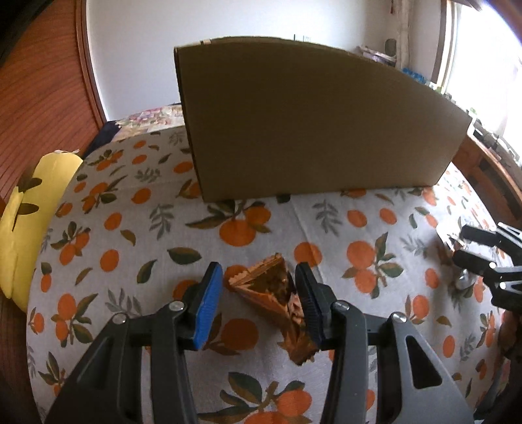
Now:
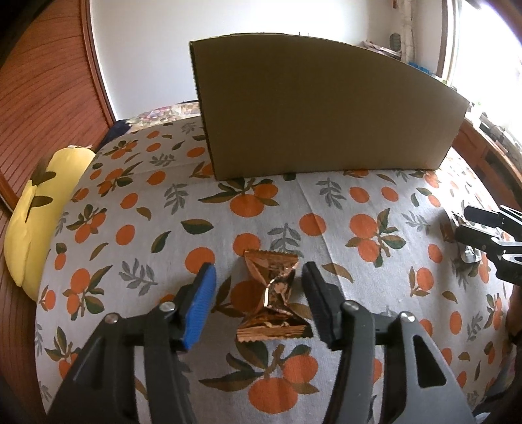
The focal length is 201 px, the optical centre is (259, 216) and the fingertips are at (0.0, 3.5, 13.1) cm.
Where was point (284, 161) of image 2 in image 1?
[276, 181]
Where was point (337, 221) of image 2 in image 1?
[334, 250]
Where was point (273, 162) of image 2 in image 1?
[265, 182]
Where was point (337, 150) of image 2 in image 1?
[336, 170]
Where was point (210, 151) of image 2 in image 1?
[197, 170]
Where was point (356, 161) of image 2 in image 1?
[353, 180]
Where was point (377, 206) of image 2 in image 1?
[375, 231]
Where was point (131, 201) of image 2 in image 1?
[115, 222]
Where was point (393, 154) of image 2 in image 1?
[392, 171]
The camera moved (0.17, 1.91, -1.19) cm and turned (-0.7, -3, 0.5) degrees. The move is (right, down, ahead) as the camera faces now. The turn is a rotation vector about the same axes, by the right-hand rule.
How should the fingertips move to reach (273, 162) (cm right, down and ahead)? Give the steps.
Match in image 1: (265, 182)
Lens distortion: too large to triangulate
Estimated depth ≈ 17.0 cm
Right of the camera ≈ 1.3 cm
Down from the camera ≈ -4.7 cm
From the fingertips = (right, down, depth) - fingertips = (1.3, -4.7, 17.0) - (0.0, 3.5, 13.1) = (1.3, -8.2, 3.9) cm
Would closing now pinch that exact spot? no
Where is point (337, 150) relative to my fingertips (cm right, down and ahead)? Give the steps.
Match in image 1: (336, 170)
Lens distortion: too large to triangulate
Estimated depth ≈ 16.6 cm
Right of the camera ≈ 7.1 cm
Down from the camera ≈ -6.0 cm
From the fingertips = (right, down, depth) - fingertips = (7.1, -6.0, 16.6) - (0.0, 3.5, 13.1) = (7.1, -9.5, 3.5) cm
Would closing now pinch that exact spot? no
